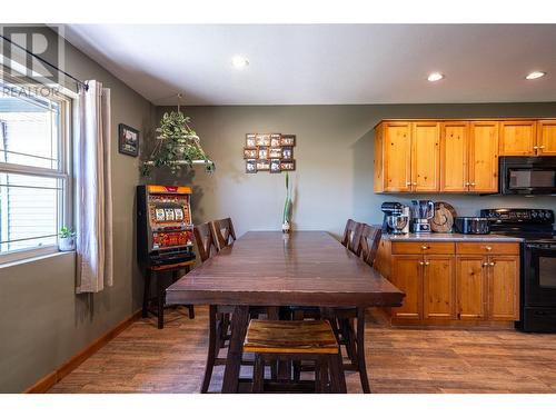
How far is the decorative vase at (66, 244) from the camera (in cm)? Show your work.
Edge pixels: (58, 244), (75, 244)
Actual span ~ 12.4 cm
Apparent span = 75 - 58 = 17 px
Focal length ~ 280 px
Distance = focal length * actual span / apparent span = 280 * 12.4 / 17 = 204.2 cm
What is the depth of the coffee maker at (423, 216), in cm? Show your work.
Edge pixels: (422, 199), (422, 232)
Actual span ~ 38.0 cm
Apparent span = 232 - 199 = 33 px
Distance = focal length * actual span / apparent span = 280 * 38.0 / 33 = 322.4 cm
